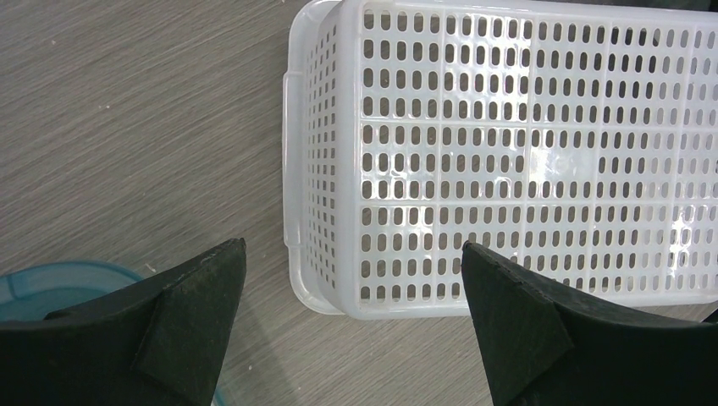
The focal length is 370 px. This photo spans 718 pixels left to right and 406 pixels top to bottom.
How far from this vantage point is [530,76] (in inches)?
8.67

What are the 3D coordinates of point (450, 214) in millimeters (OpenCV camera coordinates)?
(56, 6, 223)

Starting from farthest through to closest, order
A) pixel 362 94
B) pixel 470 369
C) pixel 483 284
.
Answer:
pixel 470 369 → pixel 362 94 → pixel 483 284

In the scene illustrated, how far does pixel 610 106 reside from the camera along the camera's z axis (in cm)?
22.9

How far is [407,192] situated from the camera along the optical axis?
0.217m

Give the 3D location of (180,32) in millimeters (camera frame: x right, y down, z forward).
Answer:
(-161, -157, 328)

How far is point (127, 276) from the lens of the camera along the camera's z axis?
229 mm

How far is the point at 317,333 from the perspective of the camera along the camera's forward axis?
0.318 meters

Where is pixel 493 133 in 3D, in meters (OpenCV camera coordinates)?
(0.082, -0.044, 0.222)

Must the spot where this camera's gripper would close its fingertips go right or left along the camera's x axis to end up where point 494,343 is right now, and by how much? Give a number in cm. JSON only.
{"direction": "right", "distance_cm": 4.5}

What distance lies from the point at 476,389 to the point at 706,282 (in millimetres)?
194

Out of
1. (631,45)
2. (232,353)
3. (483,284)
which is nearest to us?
(483,284)

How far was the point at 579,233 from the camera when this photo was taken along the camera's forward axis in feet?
0.763

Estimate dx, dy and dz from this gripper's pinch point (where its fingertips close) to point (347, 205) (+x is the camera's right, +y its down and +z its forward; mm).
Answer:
(-4, -17, 58)

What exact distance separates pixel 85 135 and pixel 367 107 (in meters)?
0.259

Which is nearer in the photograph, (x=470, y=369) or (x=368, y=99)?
(x=368, y=99)

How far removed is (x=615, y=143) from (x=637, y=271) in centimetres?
8.6

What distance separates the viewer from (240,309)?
31.2 cm

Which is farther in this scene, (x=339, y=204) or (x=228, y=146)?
(x=228, y=146)

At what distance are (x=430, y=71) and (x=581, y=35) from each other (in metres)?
0.098

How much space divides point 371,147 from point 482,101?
72 mm

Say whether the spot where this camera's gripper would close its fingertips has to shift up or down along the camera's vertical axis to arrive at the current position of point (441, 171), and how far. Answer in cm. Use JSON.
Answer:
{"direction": "up", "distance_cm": 3.8}

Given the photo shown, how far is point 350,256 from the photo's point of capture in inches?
8.35

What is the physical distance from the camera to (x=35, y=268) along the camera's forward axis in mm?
221

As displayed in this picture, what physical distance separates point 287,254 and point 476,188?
0.572 ft

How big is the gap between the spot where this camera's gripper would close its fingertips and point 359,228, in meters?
0.062

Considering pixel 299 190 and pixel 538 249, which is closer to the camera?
pixel 538 249
